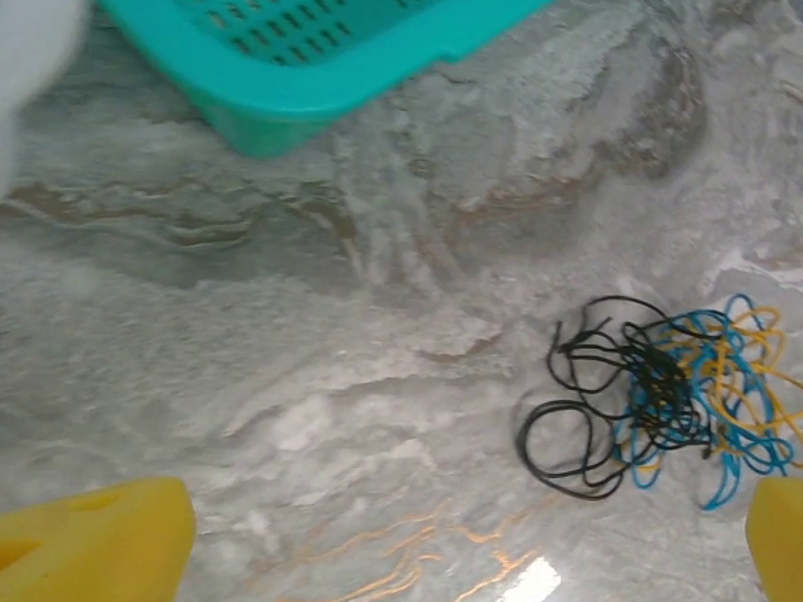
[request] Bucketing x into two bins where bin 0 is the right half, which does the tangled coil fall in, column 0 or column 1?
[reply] column 0
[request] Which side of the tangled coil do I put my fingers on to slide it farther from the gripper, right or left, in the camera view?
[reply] left
